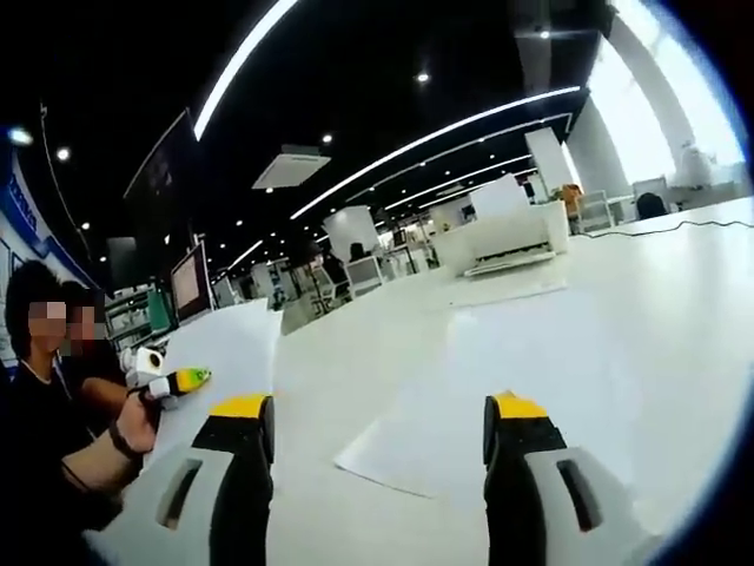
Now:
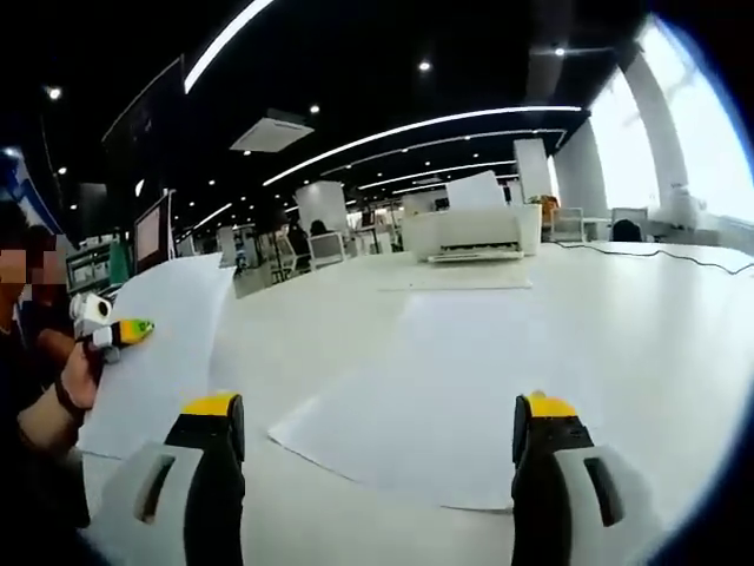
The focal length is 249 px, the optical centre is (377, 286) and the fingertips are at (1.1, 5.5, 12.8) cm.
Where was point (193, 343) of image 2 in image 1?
[251, 385]
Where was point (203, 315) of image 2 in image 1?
[258, 358]
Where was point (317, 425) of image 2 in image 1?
[380, 448]
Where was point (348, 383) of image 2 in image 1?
[405, 406]
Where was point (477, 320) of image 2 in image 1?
[518, 330]
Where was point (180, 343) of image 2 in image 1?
[238, 386]
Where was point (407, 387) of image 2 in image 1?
[458, 403]
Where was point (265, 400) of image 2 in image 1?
[330, 430]
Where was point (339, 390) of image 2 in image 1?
[398, 414]
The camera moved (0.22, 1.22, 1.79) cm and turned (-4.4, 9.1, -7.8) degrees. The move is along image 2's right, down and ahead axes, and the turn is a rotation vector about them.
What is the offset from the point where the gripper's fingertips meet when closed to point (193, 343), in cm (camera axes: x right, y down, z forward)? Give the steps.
Match in image 1: (251, 385)
Lens distortion: too large to triangulate
Estimated depth ≈ 19.2 cm
Right of the camera ≈ -18.2 cm
Down from the camera ≈ 5.7 cm
From the fingertips = (right, down, depth) - fingertips = (-18.2, 5.7, 19.2) - (1.1, 5.5, 12.8) = (-19.3, 0.2, 6.4) cm
Would the fingertips close on that exact spot? no
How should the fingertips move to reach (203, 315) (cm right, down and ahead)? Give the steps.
Match in image 1: (258, 358)
Lens distortion: too large to triangulate
Estimated depth ≈ 22.2 cm
Right of the camera ≈ -19.1 cm
Down from the camera ≈ 3.2 cm
From the fingertips = (right, down, depth) - fingertips = (-19.1, 3.2, 22.2) - (1.1, 5.5, 12.8) = (-20.2, -2.3, 9.4) cm
Would the fingertips close on that exact spot? no
